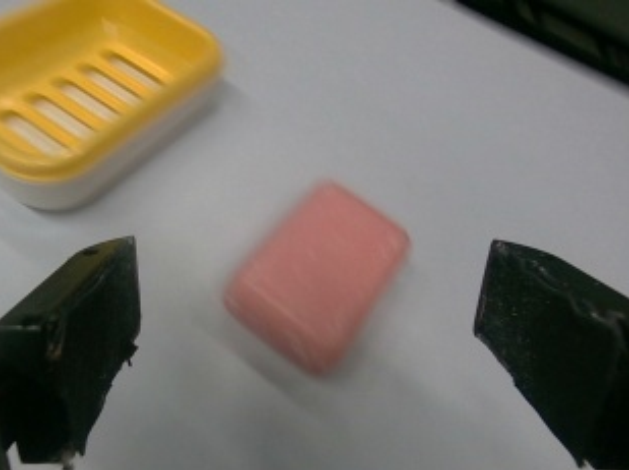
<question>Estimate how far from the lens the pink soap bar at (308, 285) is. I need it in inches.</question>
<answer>6.8in</answer>
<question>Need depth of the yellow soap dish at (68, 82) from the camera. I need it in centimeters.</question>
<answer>23.4cm</answer>
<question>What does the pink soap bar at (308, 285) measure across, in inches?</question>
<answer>1.9in</answer>
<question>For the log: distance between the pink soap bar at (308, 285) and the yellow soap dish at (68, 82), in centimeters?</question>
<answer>17.0cm</answer>
